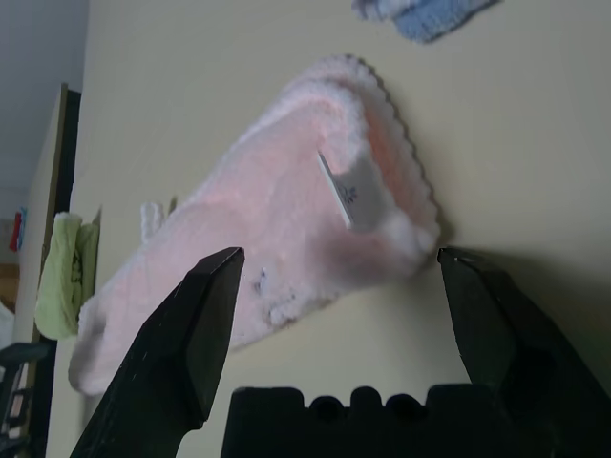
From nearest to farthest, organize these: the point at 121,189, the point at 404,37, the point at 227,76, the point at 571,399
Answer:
the point at 571,399 < the point at 404,37 < the point at 227,76 < the point at 121,189

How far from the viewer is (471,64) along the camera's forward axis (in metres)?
0.123

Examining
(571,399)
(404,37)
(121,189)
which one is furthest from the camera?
(121,189)

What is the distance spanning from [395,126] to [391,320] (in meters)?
0.072

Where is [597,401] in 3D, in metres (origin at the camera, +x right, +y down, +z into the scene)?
(0.052, 0.030, 0.064)

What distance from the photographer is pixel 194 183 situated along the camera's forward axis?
0.953 ft

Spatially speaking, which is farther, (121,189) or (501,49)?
(121,189)

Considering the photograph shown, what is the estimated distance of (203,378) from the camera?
0.087 meters

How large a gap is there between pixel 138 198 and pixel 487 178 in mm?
374

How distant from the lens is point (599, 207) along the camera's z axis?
0.090m

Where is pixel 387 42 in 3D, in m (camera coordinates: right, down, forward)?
(0.036, -0.078, 0.154)

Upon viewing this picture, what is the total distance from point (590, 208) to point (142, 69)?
0.537 m

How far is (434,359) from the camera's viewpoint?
11.7 cm

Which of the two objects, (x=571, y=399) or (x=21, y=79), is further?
(x=21, y=79)

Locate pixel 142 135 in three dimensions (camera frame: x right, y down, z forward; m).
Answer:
(-0.184, -0.111, 0.437)

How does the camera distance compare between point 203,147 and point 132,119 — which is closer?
point 203,147

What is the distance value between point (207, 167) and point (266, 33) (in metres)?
0.100

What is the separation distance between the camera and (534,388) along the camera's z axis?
0.246 feet

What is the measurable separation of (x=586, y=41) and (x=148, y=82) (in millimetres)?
463

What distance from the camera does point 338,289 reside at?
150 millimetres

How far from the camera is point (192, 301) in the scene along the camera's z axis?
9.1 cm

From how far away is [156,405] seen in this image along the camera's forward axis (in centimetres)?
7.3
